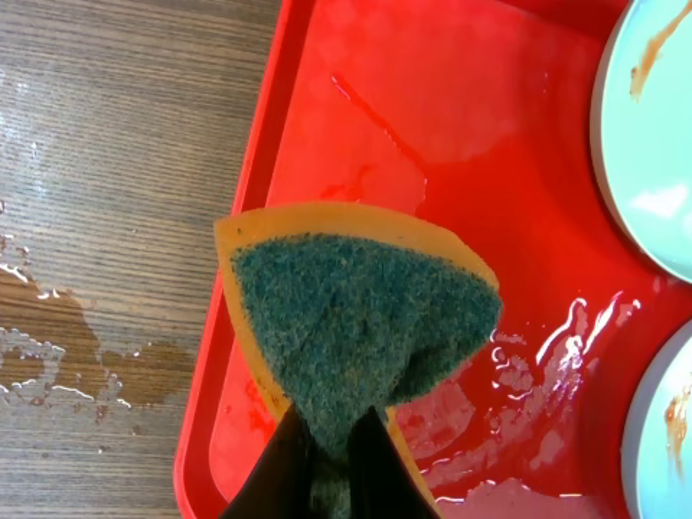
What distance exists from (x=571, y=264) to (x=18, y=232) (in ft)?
0.870

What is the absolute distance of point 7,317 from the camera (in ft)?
0.642

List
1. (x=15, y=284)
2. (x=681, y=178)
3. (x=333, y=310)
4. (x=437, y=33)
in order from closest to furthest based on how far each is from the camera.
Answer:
(x=333, y=310) → (x=15, y=284) → (x=437, y=33) → (x=681, y=178)

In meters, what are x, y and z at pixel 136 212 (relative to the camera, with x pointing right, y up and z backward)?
(-0.093, 0.021, -0.205)

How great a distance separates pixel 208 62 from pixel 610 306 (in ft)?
0.784

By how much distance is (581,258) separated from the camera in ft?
0.820

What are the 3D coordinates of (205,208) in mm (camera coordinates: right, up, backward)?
(-64, 23, -211)

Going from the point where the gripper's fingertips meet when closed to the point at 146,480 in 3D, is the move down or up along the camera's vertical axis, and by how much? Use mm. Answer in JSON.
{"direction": "down", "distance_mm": 68}

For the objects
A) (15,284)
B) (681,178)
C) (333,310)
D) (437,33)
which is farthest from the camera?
(681,178)

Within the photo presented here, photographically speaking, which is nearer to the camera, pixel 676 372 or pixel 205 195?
pixel 205 195

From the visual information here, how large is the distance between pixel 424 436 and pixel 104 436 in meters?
0.152

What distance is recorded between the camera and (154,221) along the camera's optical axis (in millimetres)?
206

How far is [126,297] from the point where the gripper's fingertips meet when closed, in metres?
0.146

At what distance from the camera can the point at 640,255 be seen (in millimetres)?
257

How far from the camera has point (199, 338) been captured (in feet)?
0.698

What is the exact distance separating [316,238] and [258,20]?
0.534 ft

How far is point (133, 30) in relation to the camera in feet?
0.658

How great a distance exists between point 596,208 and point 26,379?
0.945 ft

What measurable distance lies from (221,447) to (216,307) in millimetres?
66

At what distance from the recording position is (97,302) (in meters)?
0.203

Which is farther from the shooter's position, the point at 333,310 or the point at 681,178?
the point at 681,178

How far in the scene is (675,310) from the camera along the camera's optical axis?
10.40 inches

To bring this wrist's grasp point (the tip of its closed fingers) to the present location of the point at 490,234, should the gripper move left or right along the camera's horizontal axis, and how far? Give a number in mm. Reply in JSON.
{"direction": "right", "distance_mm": 77}

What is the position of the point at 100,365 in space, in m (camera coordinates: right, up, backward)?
(-0.110, -0.047, -0.204)

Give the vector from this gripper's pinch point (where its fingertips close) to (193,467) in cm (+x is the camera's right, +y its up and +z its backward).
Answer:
(-6.7, -6.3, -11.9)

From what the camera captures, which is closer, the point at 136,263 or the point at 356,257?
the point at 356,257

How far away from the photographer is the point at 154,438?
0.693ft
